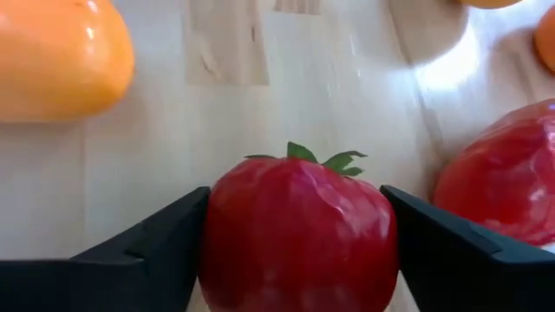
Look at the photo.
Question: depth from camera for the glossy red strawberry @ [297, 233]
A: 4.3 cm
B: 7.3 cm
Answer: B: 7.3 cm

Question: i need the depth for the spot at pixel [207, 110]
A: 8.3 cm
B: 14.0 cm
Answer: B: 14.0 cm

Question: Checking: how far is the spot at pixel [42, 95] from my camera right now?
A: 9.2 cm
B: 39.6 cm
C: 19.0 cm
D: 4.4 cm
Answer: A: 9.2 cm

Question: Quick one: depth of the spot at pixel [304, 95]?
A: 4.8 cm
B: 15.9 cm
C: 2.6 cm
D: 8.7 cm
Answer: B: 15.9 cm

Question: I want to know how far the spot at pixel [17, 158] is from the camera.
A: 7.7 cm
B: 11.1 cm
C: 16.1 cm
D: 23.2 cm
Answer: B: 11.1 cm

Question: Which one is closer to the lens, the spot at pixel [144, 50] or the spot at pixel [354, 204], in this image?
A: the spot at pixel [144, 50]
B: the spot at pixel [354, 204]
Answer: B: the spot at pixel [354, 204]

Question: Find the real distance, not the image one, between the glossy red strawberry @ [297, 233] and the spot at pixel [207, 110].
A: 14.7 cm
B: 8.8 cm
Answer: B: 8.8 cm

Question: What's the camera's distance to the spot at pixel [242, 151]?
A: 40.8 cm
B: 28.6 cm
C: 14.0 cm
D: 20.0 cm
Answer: C: 14.0 cm

